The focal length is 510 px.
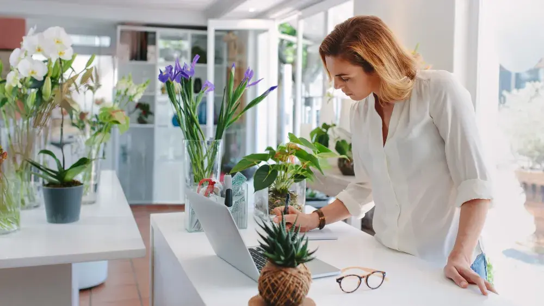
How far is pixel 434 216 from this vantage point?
156cm

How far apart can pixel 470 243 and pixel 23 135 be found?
4.99ft

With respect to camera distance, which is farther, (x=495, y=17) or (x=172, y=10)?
(x=172, y=10)

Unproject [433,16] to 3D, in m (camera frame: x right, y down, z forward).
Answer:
(0.98, -0.83, 3.12)

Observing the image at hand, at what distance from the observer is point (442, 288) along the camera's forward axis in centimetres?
123

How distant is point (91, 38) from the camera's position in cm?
719

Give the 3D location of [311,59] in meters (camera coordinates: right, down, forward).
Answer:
(0.41, -0.97, 5.34)

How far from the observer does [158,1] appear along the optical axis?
6340mm

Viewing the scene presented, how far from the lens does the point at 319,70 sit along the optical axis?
203 inches

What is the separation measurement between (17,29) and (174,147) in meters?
2.44

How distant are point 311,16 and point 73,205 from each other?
389 centimetres

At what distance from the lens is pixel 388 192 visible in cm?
160

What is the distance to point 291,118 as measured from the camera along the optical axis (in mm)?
5855

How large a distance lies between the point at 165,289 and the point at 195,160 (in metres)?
0.47

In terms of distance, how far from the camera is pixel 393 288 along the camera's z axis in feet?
4.01

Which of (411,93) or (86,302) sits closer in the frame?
(411,93)

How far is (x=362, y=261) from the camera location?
4.79 ft

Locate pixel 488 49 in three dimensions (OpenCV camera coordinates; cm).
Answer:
(126, -60, 299)

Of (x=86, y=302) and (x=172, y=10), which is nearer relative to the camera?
(x=86, y=302)

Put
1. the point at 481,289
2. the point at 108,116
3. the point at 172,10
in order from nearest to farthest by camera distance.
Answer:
the point at 481,289 < the point at 108,116 < the point at 172,10

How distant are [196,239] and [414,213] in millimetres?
699

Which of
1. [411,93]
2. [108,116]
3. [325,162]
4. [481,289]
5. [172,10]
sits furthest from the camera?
[172,10]

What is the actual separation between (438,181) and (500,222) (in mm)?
1648
